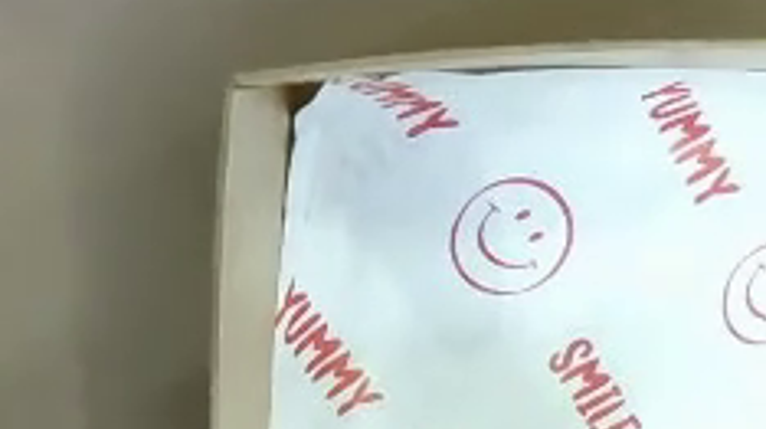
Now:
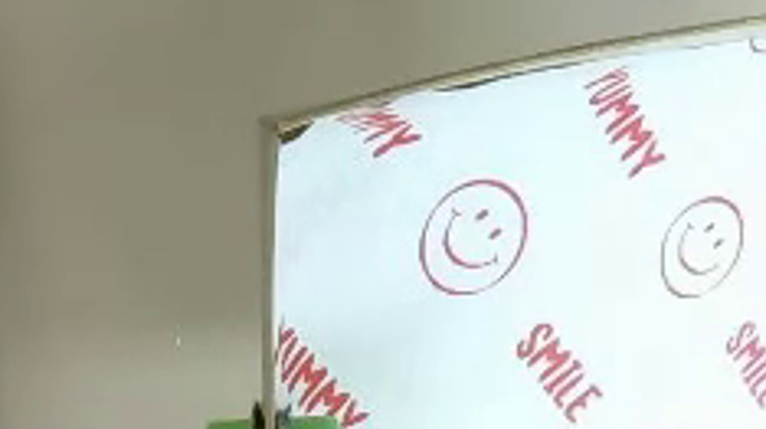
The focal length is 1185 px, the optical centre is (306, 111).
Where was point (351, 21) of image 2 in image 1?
out of view
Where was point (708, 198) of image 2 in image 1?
moved
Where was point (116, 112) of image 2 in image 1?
out of view
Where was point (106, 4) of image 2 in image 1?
out of view
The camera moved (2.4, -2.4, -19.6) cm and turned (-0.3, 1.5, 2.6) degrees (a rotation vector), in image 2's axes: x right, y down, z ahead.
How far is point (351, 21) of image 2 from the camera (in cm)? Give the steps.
Same point in image 1: out of view, so can't triangulate
Depth ≈ 35.2 cm
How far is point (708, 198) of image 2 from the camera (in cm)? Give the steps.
Same point in image 1: it moved, so can't triangulate
Depth ≈ 17.2 cm
